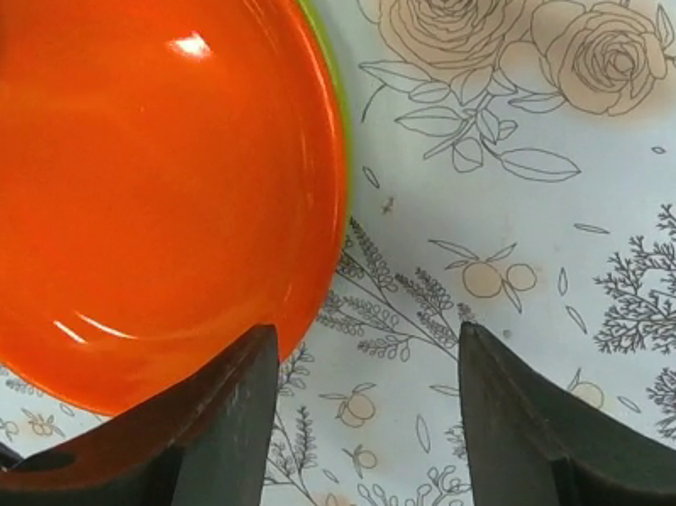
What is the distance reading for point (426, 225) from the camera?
0.615ft

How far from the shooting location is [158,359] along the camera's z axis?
0.683 feet

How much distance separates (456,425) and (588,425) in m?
0.124

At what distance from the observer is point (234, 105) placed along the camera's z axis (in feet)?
0.589

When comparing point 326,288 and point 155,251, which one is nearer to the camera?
point 326,288

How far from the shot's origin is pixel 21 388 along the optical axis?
258 millimetres

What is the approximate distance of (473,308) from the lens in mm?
192

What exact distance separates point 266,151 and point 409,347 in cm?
7.3

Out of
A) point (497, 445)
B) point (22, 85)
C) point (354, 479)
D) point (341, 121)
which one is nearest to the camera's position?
point (497, 445)

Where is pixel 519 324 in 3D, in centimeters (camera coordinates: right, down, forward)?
(5.2, 2.0, 18.9)

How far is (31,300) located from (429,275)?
4.99 inches

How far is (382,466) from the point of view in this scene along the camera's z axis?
0.724ft

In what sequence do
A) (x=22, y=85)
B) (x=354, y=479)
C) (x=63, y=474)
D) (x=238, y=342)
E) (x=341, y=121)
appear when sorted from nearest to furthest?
(x=63, y=474)
(x=238, y=342)
(x=341, y=121)
(x=22, y=85)
(x=354, y=479)

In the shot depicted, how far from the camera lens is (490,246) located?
184 mm

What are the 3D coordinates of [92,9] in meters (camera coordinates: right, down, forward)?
(-0.066, -0.066, 0.182)

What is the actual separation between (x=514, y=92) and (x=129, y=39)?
0.104 m

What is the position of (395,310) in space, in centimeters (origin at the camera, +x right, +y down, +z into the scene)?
(1.7, 1.7, 19.9)

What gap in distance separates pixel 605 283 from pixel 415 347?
58mm

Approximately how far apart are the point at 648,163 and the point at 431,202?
0.187ft

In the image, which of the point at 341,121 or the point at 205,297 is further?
the point at 205,297

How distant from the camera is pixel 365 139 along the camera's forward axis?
0.184 m

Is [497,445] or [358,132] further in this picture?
[358,132]

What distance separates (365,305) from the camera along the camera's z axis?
0.662ft
